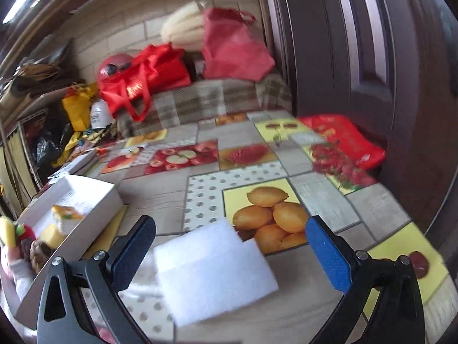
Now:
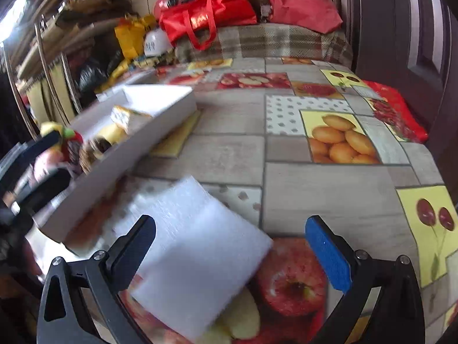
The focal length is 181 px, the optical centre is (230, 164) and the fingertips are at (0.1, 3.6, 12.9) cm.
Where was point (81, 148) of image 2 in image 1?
[30, 248]
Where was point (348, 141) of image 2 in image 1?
[276, 220]
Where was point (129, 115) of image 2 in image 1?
[61, 219]
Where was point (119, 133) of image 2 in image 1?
[57, 236]
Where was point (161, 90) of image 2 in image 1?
[88, 185]
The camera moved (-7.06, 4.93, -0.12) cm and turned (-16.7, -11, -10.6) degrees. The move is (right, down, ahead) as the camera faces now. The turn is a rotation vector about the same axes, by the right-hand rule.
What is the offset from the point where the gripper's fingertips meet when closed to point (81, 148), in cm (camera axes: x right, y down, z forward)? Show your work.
In image 1: (30, 248)
Lens distortion: too large to triangulate
Depth ≈ 17.4 cm
Right of the camera ≈ -19.3 cm
Down from the camera ≈ -2.1 cm
Offset = (right, down, depth) - fingertips = (-19.3, -2.1, 17.4) - (0.1, 3.6, 12.9) = (-19.4, -5.7, 4.5) cm
Would closing now pinch that exact spot? no
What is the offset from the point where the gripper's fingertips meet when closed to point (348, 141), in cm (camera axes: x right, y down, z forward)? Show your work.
In image 1: (276, 220)
Lens distortion: too large to triangulate
Depth ≈ 19.6 cm
Right of the camera ≈ 15.3 cm
Down from the camera ≈ -3.0 cm
Offset = (right, down, depth) - fingertips = (15.3, -3.0, 19.6) - (0.1, 3.6, 12.9) = (15.2, -6.6, 6.7) cm
Would closing now pinch that exact spot? no
